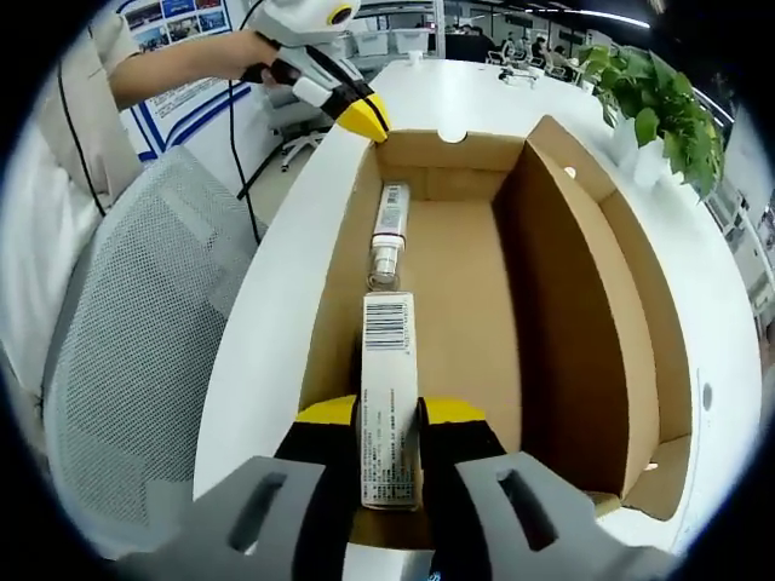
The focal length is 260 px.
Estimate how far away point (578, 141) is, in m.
0.181
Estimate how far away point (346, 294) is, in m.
0.160
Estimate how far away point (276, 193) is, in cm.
162.0
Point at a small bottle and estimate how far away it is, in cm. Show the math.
Location: (389, 241)
Edge pixels: (373, 235), (405, 238)
Apparent span = sqrt((405 - 373)**2 + (238 - 235)**2) = 32 px
Actual span ~ 2.7 cm
Distance from the camera = focal length * actual span / apparent span = 260 * 2.7 / 32 = 21.9 cm
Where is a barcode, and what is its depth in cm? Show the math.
Location: (385, 333)
Edge pixels: (365, 326), (406, 326)
Apparent span = 406 - 365 = 41 px
Actual span ~ 2.2 cm
Distance from the camera = focal length * actual span / apparent span = 260 * 2.2 / 41 = 14.0 cm
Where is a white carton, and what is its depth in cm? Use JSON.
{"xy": [389, 374], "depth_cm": 11.8}
